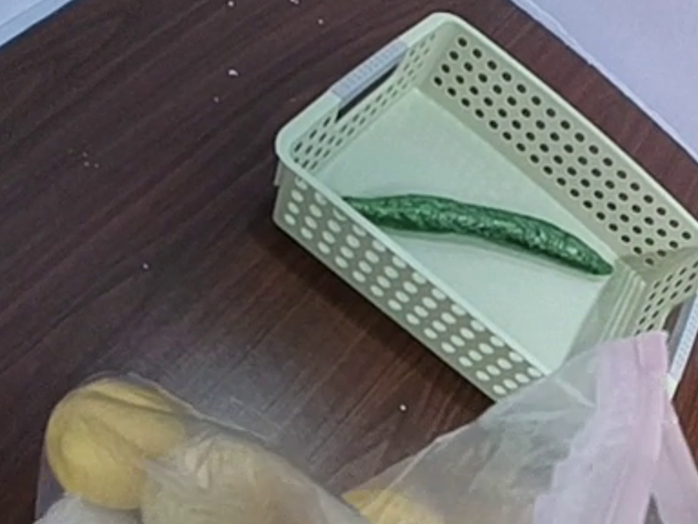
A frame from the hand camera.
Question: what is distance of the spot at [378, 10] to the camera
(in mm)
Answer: 558 millimeters

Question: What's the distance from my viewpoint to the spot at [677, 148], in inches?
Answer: 23.6 inches

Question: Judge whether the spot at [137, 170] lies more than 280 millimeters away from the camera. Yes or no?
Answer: Yes

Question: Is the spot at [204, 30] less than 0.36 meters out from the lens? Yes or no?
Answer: No

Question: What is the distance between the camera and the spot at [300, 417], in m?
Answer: 0.369 meters

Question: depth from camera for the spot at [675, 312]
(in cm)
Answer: 40.6 centimeters

